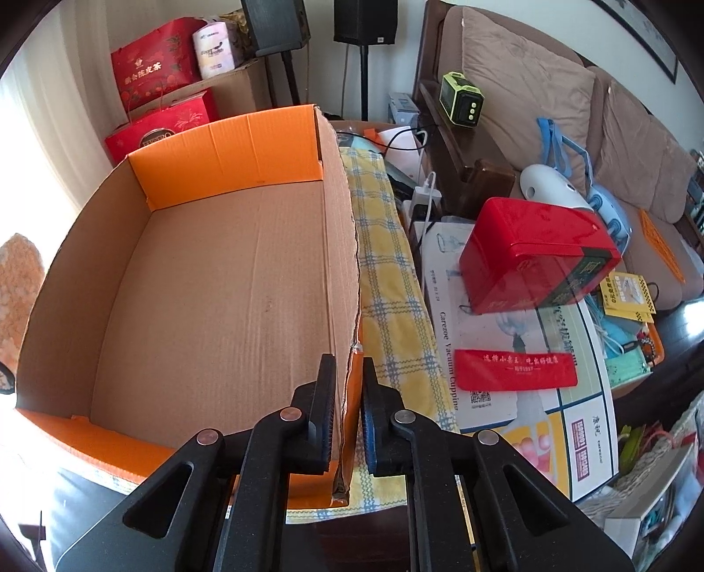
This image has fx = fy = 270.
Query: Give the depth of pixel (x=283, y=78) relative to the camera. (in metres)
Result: 0.691 metres
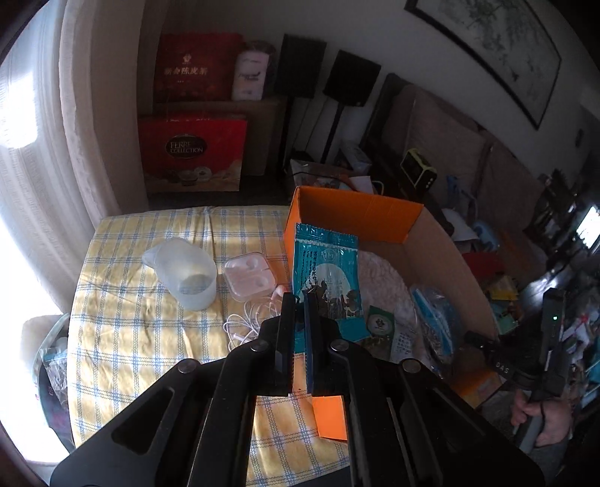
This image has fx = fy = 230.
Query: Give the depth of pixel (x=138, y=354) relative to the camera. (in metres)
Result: 0.192 metres
